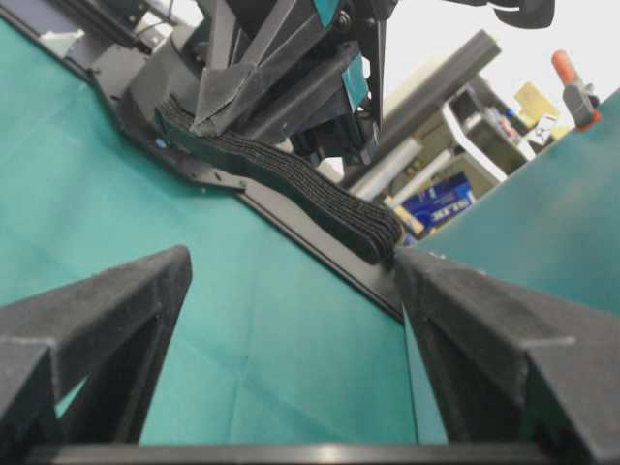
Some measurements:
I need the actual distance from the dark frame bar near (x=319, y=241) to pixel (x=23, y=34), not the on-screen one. 38.6 centimeters
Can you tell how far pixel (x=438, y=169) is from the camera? 267.3 centimeters
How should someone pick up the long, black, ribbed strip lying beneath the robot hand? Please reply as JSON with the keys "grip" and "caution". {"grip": "Pinch it across its narrow width, near the end that is clear of the robot hand", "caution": "Lift slowly and avoid bumping the mechanical fingers above it"}
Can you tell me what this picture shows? A tilted view over a teal-green surface shows a black and grey mechanical hand above a dark ribbed strip, with a cluttered area behind it and two dark gripper jaws in the foreground.
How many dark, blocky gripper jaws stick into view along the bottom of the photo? Two
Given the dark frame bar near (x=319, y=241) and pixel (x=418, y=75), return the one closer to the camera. the dark frame bar near (x=319, y=241)
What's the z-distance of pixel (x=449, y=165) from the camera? 266.9 centimeters
